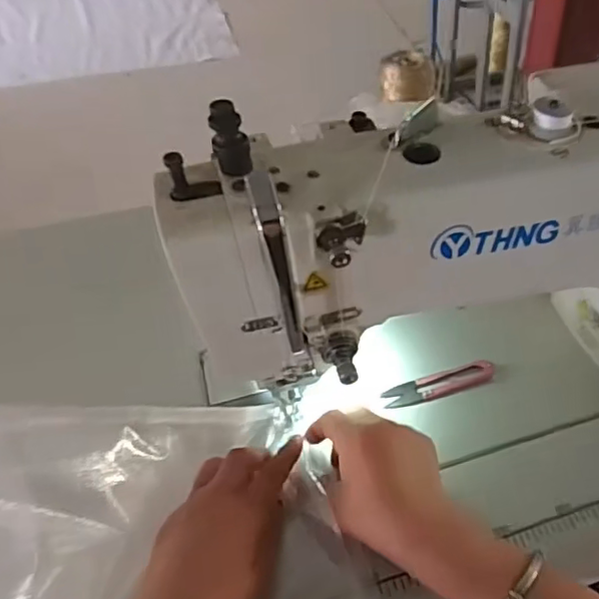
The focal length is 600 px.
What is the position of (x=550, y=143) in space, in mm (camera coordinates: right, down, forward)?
(151, -94, 346)

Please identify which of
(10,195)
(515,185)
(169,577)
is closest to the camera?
(515,185)

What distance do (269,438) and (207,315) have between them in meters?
0.17

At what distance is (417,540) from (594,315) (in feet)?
0.78

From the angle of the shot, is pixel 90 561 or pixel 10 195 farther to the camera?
pixel 10 195

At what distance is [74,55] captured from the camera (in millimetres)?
2552

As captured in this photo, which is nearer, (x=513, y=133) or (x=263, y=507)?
(x=513, y=133)

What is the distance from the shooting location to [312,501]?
41.5cm

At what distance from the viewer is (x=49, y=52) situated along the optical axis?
255.8 centimetres

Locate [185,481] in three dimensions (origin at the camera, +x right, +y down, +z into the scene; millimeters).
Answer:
(-77, 130, 443)

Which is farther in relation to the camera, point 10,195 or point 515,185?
point 10,195

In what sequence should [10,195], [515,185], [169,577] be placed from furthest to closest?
[10,195], [169,577], [515,185]

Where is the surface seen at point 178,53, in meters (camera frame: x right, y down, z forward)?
(-0.411, -0.892, 2.426)

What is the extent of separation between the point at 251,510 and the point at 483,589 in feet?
0.53

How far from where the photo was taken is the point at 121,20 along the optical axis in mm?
2662

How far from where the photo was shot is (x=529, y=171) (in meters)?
0.34

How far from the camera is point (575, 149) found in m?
0.34

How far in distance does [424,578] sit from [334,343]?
159 mm

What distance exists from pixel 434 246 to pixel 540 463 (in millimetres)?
287

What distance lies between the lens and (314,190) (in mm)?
339

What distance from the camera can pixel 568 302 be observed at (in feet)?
1.67

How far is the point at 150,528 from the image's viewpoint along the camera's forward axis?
429 millimetres

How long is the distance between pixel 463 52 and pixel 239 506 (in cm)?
179.3
